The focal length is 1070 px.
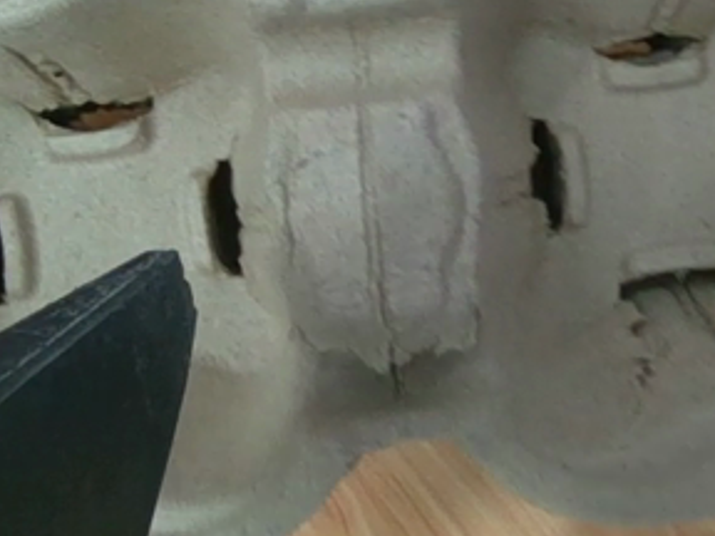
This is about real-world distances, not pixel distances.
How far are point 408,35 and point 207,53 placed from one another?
0.139ft

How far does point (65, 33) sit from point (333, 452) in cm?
7.8

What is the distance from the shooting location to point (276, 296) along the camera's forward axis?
0.17 metres

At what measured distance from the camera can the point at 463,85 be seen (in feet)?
0.54

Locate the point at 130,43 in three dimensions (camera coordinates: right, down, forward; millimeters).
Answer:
(-38, -38, 181)

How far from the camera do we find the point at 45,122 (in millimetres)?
205

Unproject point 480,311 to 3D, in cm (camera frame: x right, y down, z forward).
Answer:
(1.9, 0.6, 16.6)

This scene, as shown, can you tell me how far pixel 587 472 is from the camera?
6.46 inches

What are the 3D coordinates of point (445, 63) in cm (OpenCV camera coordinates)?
(1.4, -3.2, 16.3)

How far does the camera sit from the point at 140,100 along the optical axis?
0.674 feet

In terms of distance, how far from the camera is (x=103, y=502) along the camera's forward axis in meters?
0.12

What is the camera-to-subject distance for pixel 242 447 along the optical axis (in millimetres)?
178

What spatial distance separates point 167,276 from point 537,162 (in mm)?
76

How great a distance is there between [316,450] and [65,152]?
3.11 inches

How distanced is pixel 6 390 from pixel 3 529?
12mm

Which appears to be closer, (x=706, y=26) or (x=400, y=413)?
(x=400, y=413)

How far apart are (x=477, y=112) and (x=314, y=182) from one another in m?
0.03

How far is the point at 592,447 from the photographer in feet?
0.54

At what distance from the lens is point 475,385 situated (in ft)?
0.55
